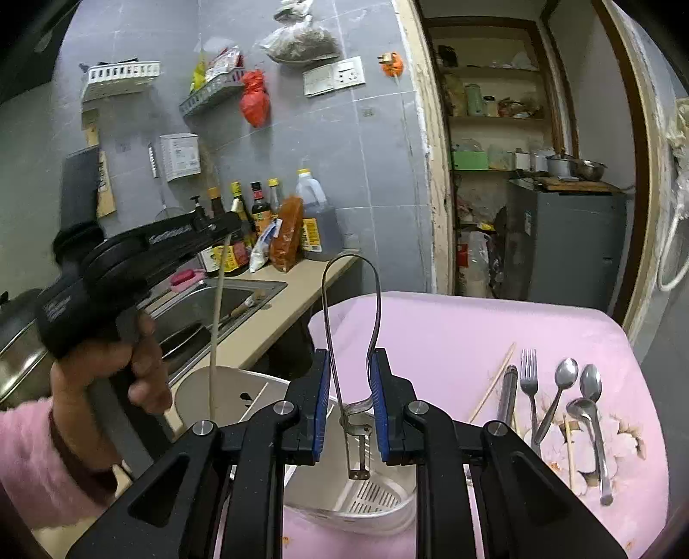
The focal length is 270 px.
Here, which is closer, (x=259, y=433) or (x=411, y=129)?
(x=259, y=433)

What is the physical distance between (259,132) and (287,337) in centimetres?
64.4

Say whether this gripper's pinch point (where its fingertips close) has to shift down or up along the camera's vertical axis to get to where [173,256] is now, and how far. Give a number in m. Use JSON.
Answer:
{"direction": "up", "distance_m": 0.056}

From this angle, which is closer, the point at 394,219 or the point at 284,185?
the point at 394,219

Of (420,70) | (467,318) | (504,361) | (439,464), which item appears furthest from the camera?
(420,70)

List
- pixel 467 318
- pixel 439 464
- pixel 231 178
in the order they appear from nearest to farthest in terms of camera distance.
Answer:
pixel 439 464, pixel 467 318, pixel 231 178

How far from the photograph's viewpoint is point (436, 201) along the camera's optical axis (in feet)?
2.039

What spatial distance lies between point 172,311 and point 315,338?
47.0cm

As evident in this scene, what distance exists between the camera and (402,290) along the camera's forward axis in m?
0.772

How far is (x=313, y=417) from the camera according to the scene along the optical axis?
0.076 meters

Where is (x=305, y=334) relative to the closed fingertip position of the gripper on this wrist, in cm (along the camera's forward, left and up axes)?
(41.0, 8.6, -5.4)

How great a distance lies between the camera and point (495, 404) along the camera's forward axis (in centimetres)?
24.9

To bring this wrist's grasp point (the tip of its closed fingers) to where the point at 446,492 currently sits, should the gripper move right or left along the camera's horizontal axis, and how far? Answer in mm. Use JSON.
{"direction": "right", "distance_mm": 22}

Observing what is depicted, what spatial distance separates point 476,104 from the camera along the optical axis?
51.37 inches

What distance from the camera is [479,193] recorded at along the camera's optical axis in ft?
5.381

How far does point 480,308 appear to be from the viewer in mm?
385

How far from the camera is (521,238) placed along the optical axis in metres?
1.006

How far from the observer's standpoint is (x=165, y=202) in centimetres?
67.6

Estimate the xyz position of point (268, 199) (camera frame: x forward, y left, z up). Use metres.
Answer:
(0.785, 0.248, 0.290)

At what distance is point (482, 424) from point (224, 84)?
3.144 feet

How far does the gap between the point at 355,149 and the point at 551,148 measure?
1.580 meters

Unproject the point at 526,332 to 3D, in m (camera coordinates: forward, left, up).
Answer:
(0.325, -0.269, -0.062)

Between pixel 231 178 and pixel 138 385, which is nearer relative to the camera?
pixel 138 385

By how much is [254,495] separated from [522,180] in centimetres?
147.2

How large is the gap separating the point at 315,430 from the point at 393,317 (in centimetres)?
32.6

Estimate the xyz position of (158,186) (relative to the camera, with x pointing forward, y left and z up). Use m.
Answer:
(0.642, 0.604, 0.333)

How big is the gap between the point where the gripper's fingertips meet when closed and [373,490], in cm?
16.0
